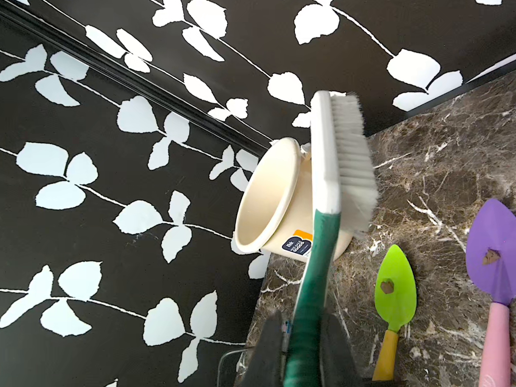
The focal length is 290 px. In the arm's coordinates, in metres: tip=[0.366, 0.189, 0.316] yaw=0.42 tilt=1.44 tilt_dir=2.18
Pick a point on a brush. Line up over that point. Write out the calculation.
Brush: pixel (325, 172)
Where the gripper would land: (300, 323)
Gap right in the image ≈ 0.018 m
Gap up in the image ≈ 0.053 m
Image right, in the arm's axes = (cos(yaw), sin(yaw)) = (cos(0.42), sin(0.42)) = (0.913, 0.408)
Image up, in the arm's axes = (-sin(yaw), cos(yaw)) = (-0.408, 0.913)
Move = gap right · image right + gap up · image up = 0.018 · (0.913, 0.408) + 0.053 · (-0.408, 0.913) = (-0.005, 0.056) m
Goal = tip + move = (0.366, 0.189) + (-0.005, 0.056) = (0.361, 0.245) m
Length of the move = √((-0.005)² + 0.056²) = 0.056 m
Lined up before moving (within 0.02 m)? 0.056 ≥ 0.02, so no
